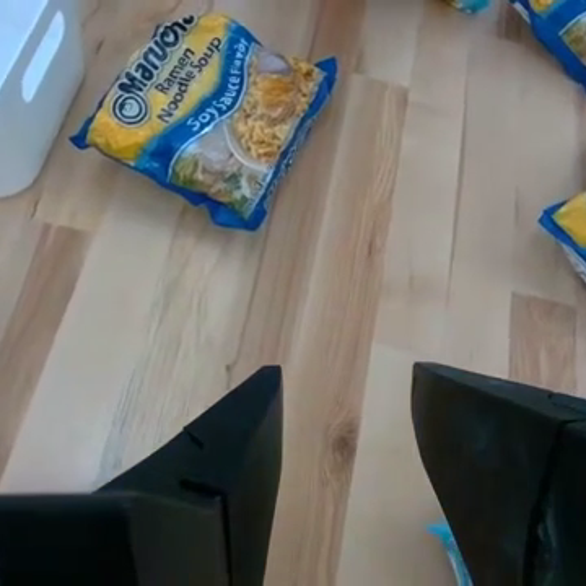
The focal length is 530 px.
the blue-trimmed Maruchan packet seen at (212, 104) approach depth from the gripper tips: 246 mm
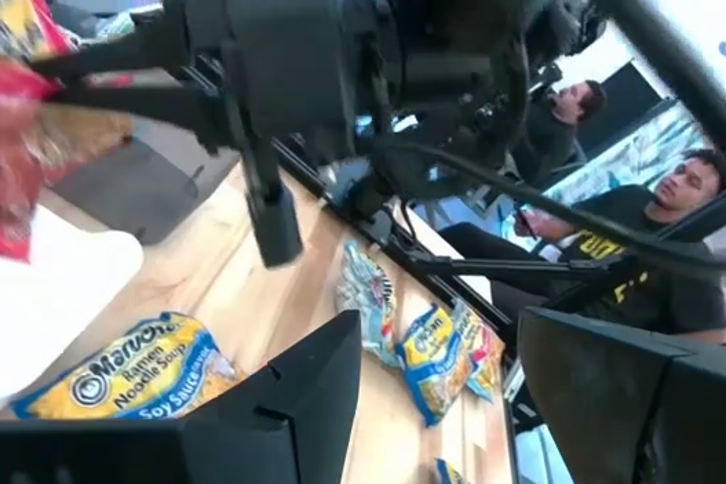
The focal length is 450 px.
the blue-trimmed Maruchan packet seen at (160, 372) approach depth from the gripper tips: 173 mm
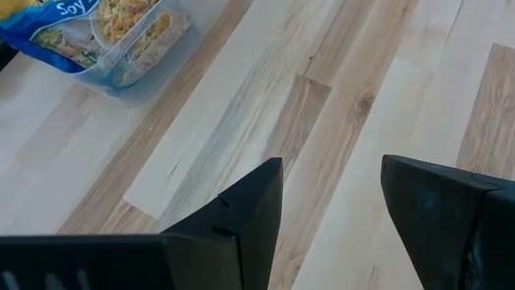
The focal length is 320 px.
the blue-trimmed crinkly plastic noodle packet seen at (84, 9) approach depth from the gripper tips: 156 mm
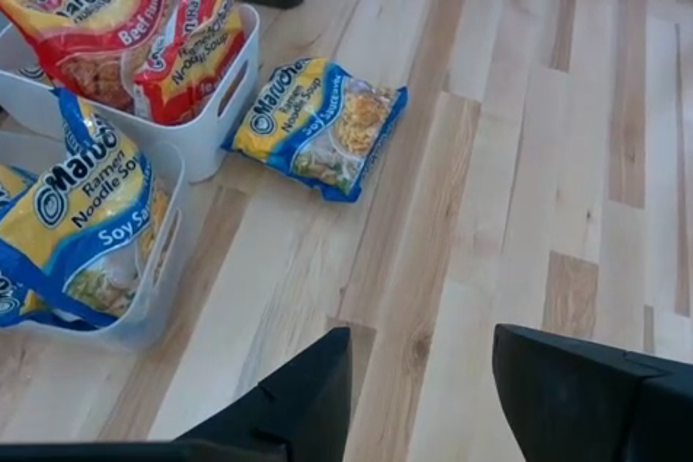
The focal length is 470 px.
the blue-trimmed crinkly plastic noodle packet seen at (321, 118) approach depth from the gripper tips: 325 mm
